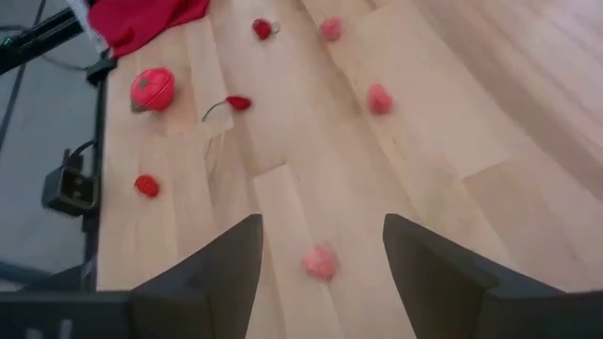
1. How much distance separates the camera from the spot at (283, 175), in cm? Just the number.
31.4
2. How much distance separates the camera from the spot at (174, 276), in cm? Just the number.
6.2
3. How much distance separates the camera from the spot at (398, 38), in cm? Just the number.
34.6
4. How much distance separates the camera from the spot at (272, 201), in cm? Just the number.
30.4
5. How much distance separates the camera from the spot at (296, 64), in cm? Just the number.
37.8
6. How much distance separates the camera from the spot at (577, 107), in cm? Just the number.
25.3
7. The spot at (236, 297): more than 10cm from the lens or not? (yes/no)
no
